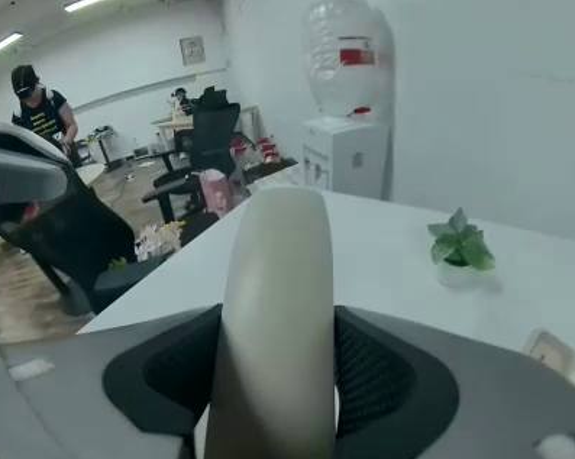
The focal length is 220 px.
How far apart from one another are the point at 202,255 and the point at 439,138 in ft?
2.54

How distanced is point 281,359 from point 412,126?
0.87 meters

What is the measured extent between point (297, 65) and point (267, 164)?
767 millimetres

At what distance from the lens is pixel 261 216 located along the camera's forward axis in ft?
0.35

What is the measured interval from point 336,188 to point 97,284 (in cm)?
91.1

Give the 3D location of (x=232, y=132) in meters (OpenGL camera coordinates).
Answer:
(-0.456, 0.793, -1.654)

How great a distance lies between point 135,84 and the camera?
319.8 centimetres

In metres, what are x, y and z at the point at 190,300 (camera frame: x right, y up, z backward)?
(-0.144, -0.109, -0.309)

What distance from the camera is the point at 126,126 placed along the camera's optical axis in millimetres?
3554

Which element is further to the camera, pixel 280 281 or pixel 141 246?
pixel 141 246

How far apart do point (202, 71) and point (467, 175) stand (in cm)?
483.7

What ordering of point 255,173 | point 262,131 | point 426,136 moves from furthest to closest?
point 262,131 > point 255,173 > point 426,136

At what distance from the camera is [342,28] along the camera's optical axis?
0.56 metres

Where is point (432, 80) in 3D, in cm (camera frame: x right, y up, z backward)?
(47.2, 46.5, -53.0)

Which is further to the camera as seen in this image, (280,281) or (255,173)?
(255,173)

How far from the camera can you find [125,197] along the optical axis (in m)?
2.65

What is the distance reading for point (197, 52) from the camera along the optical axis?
332.5 cm

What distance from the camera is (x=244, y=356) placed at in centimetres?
8.3

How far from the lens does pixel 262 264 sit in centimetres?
9.5

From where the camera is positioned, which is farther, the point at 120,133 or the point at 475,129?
the point at 120,133

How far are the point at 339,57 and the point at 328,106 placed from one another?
20.4 centimetres

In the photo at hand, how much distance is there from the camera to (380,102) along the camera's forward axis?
739 mm

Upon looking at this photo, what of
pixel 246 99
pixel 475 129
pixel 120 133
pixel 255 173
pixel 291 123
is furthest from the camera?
pixel 120 133
